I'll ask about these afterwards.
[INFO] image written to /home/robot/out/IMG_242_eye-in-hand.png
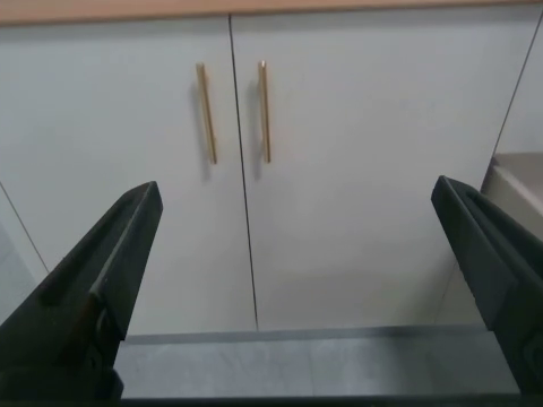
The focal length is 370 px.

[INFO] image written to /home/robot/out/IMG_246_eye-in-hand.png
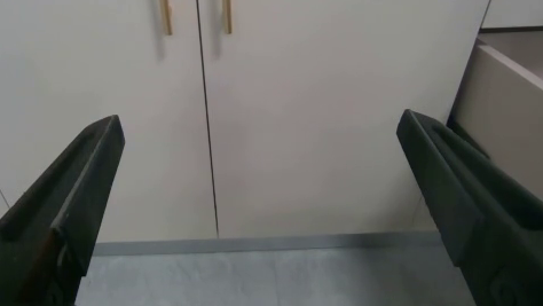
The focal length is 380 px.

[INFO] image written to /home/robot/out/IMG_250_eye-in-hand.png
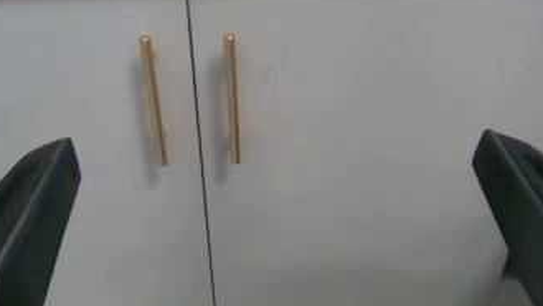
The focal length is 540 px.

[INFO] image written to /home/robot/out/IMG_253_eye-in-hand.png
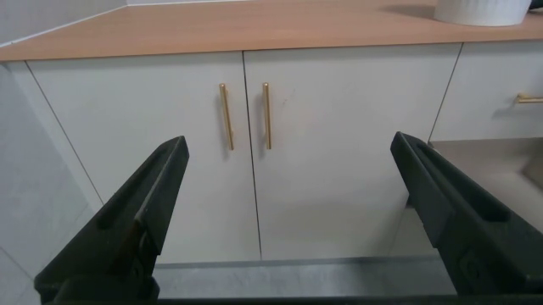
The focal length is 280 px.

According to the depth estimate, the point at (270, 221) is 77.4 cm from the camera.
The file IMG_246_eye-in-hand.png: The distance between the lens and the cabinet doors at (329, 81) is 58.6 cm.
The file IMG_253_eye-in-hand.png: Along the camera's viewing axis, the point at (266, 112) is 53.5 cm out.
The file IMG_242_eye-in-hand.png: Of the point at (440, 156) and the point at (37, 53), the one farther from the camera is the point at (440, 156).
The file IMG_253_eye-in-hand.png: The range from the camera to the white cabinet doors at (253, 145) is 61.8 cm.
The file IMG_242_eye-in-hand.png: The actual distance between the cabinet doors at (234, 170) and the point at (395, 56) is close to 28.4 cm.
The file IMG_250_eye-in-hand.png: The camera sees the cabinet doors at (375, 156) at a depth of 63.3 cm.
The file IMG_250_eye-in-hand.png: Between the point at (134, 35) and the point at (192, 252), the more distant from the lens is the point at (192, 252).
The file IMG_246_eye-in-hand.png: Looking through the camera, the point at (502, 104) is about 55.8 cm away.
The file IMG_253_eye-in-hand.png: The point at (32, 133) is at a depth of 57.1 cm.
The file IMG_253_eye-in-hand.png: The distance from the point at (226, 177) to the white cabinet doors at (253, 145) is 12.0 cm.
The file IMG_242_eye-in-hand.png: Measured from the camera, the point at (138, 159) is 57.9 cm away.
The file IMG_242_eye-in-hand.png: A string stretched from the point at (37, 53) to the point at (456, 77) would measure 56.9 cm.
